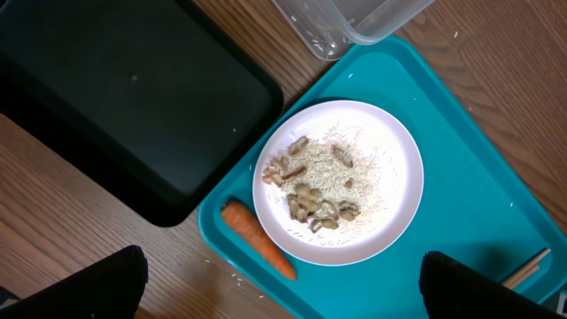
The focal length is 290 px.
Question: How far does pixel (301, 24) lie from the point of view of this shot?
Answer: Maybe 29.0 cm.

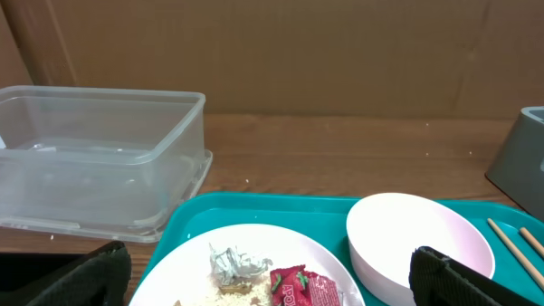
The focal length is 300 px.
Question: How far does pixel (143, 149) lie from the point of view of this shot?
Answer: Maybe 47.8 cm.

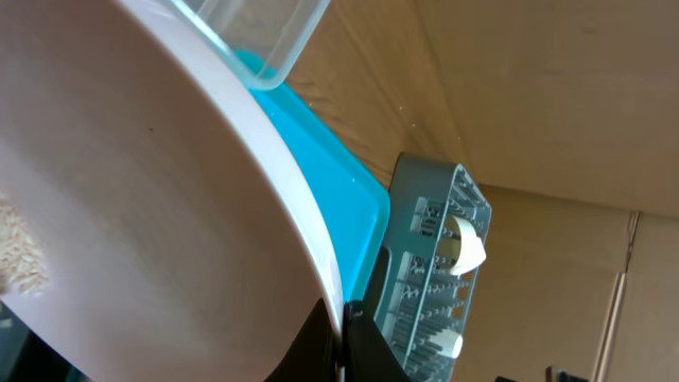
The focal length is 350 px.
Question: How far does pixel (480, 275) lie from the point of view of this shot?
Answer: Maybe 112.9 cm.

